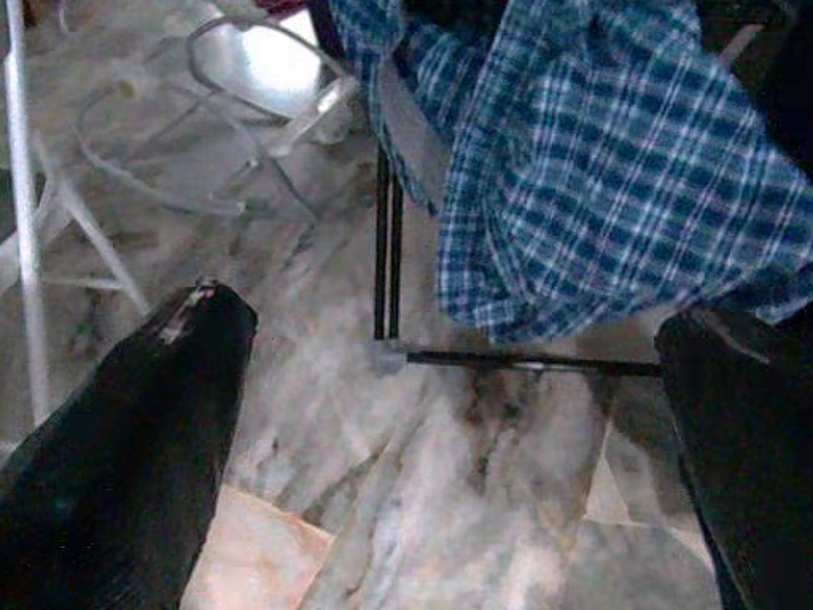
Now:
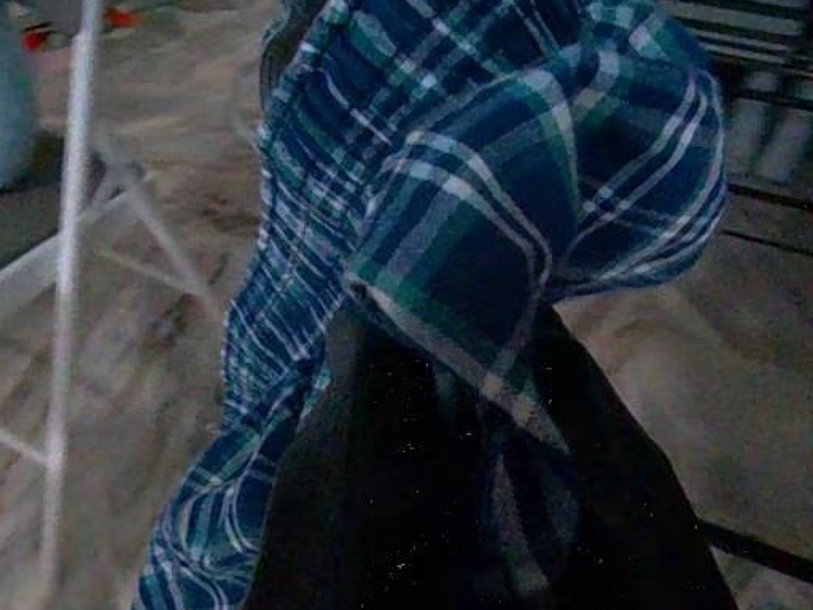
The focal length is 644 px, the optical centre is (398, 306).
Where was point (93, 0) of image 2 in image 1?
[17, 25]
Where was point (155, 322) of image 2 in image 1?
[68, 339]
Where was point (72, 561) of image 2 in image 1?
hidden
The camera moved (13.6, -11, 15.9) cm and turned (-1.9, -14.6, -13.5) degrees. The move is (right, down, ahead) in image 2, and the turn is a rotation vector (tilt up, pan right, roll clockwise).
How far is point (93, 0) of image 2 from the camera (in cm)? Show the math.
In image 1: (17, 25)
Lens distortion: small
With the camera's turn undone = (17, 25) rotated by (1.9, 14.6, 13.5) degrees = (277, -30)
Shift in x = 277 − 93 = 184 px
Pixels from centre = 277 − 398 = -121 px
Depth = (focal length × move right − pixels from centre × move ahead) ÷ shift = (644 × 13.6 − (-121) × 15.9) ÷ 184 = (8758.4 − (-1923.9)) ÷ 184 = 10682.3 ÷ 184 = 58.1 cm
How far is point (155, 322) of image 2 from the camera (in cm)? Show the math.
In image 1: (68, 339)
Lens distortion: small
With the camera's turn undone = (68, 339) rotated by (1.9, 14.6, 13.5) degrees = (257, 263)
Shift in x = 257 − 155 = 102 px
Pixels from centre = 257 − 398 = -141 px
Depth = (focal length × move right − pixels from centre × move ahead) ÷ shift = (644 × 13.6 − (-141) × 15.9) ÷ 102 = (8758.4 − (-2241.9)) ÷ 102 = 11000.3 ÷ 102 = 107.8 cm
